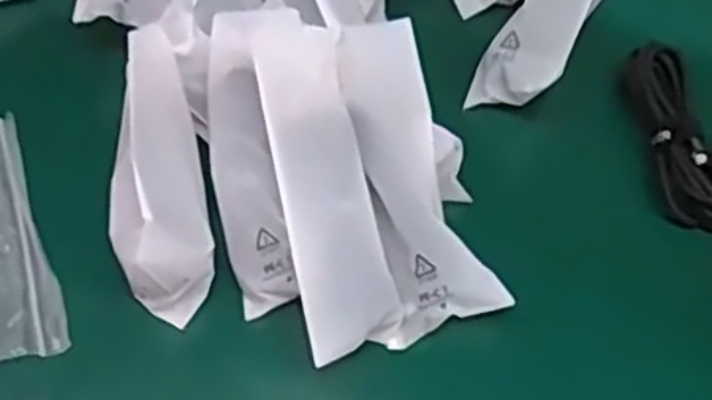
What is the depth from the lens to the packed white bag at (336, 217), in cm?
41.9
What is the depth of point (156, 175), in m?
0.425
